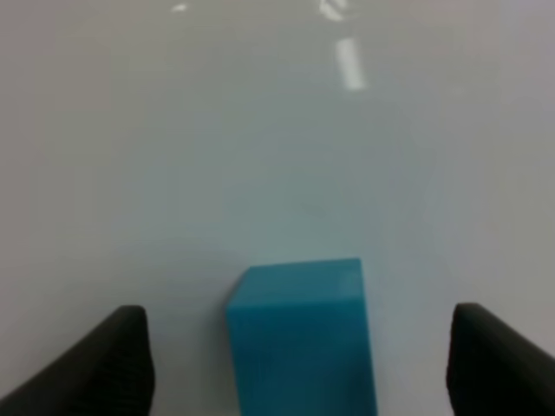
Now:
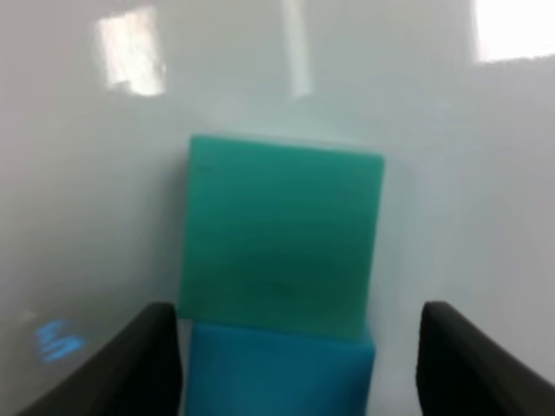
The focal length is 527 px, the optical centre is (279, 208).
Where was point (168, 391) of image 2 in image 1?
on the gripper
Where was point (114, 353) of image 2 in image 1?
on the gripper
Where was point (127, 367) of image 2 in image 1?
on the gripper
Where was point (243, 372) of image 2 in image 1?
out of view
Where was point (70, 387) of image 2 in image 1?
on the gripper
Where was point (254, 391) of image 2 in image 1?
out of view
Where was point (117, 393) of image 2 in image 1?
on the gripper
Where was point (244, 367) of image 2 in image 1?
out of view
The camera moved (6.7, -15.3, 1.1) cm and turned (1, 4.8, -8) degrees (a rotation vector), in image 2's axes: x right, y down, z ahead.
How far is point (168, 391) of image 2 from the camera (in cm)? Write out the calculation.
In image 1: it moves with the camera, so can't triangulate
Depth by eye ≈ 11.0 cm
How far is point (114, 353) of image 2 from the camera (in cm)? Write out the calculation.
In image 1: it moves with the camera, so can't triangulate
Depth by eye ≈ 9.4 cm
